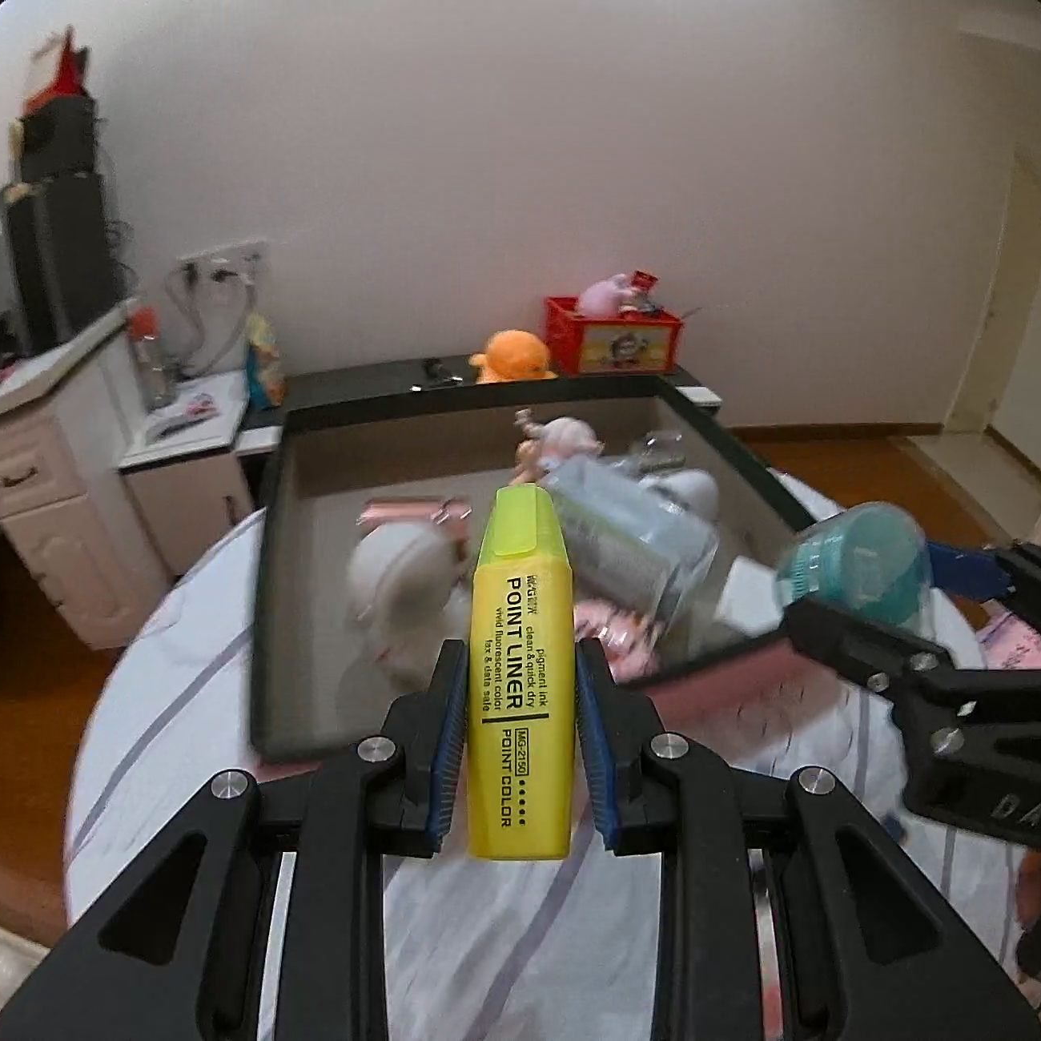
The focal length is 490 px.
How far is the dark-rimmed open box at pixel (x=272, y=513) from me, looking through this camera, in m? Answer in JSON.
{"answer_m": 0.23}
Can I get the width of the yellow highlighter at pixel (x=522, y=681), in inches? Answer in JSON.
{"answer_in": 1}
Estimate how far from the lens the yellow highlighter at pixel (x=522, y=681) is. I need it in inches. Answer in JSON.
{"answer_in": 4}
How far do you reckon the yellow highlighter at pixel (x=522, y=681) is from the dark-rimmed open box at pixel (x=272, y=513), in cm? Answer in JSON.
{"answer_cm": 18}
